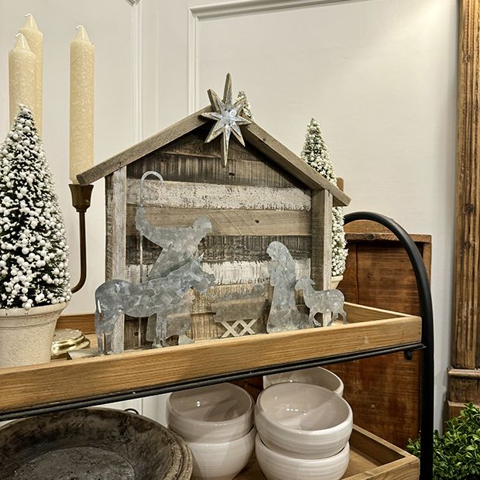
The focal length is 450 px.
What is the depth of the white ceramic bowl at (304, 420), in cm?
82.6
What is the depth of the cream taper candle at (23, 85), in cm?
72.3
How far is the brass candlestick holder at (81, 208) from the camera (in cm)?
80.8
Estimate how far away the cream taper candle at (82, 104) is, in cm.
80.0
